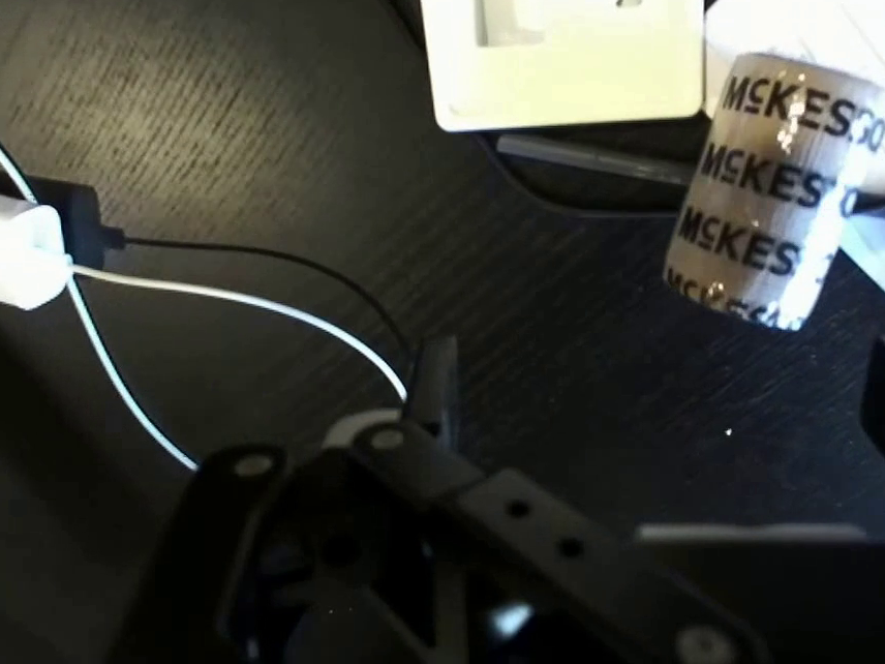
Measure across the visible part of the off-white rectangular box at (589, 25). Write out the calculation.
True size: about 9.1 cm
Endpoints: (424, 25), (703, 25)
Apparent size = 703 - 424 = 279 px
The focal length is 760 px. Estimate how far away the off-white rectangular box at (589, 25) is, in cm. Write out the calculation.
Depth = focal length * true size / apparent size = 760 * 9.1 / 279 = 24.8 cm
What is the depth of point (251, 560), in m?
0.089
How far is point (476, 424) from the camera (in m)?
0.347
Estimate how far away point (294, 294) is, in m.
0.332
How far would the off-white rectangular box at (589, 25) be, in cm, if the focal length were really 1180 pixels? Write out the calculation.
Depth = focal length * true size / apparent size = 1180 * 9.1 / 279 = 38.5 cm
